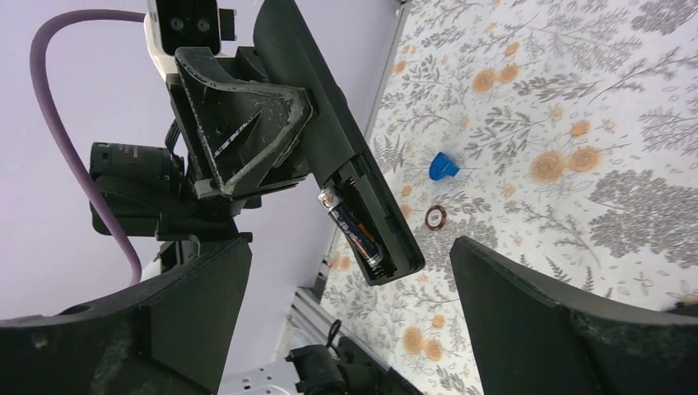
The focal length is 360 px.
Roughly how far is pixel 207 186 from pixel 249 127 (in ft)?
0.15

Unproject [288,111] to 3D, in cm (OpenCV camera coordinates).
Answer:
(-3.0, -4.2, 16.5)

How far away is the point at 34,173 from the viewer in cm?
53.3

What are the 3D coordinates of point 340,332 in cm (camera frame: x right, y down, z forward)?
(-2.2, 24.4, 65.9)

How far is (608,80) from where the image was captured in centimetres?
39.5

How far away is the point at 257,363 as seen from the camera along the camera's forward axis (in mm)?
805

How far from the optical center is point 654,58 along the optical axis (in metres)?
0.37

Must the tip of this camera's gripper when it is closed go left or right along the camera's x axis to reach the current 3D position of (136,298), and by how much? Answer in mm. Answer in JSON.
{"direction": "left", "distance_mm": 51}

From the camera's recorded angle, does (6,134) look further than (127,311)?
Yes

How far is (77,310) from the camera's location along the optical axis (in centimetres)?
7.7

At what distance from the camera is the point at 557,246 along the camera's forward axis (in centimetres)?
39.7

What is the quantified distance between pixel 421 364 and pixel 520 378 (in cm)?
45.6

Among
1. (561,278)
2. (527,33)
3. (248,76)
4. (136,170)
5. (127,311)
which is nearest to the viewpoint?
(127,311)

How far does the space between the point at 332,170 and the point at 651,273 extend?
1.109 feet

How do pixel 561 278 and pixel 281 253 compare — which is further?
pixel 281 253

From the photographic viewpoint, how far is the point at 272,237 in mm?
768

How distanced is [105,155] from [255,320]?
608 mm

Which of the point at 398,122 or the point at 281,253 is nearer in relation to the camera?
the point at 398,122

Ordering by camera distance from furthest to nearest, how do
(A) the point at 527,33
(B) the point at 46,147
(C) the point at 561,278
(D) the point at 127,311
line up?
(B) the point at 46,147 → (A) the point at 527,33 → (C) the point at 561,278 → (D) the point at 127,311

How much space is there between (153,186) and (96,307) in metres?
0.21

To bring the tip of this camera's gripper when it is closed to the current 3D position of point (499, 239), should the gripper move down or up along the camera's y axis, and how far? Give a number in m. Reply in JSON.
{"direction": "down", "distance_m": 0.031}

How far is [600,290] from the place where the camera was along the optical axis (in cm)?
35.4

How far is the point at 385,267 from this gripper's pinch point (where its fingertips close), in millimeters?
21

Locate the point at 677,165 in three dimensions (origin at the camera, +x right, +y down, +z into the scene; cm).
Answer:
(30.5, -3.4, 33.0)

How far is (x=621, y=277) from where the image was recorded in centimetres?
34.3

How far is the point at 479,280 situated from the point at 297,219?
0.69 m

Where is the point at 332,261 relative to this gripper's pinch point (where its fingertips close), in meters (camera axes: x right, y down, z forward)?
(-0.042, 0.109, 0.611)
